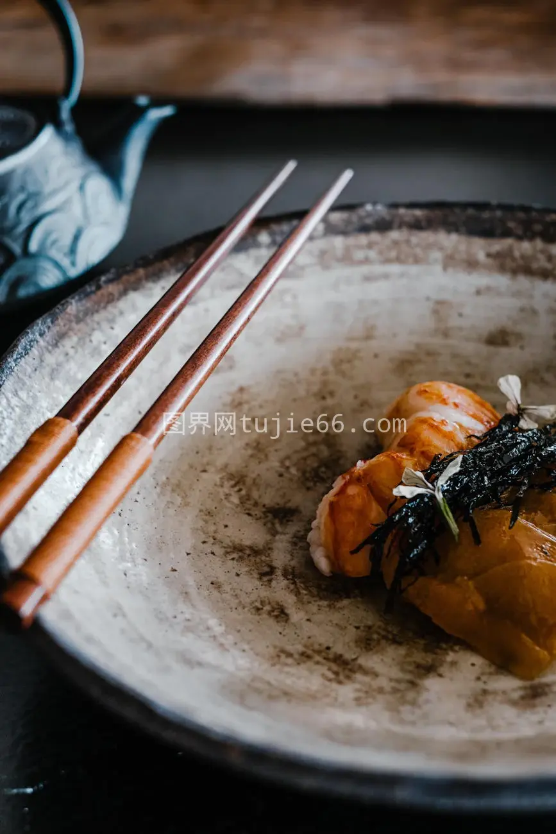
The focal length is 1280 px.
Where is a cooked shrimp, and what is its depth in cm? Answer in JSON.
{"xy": [385, 470], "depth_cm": 38.9}
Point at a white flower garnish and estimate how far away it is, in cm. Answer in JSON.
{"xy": [425, 488], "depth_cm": 37.4}
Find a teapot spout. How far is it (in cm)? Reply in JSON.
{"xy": [131, 145], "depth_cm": 55.2}
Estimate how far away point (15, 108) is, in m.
0.521
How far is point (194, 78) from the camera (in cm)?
74.8
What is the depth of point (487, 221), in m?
0.486
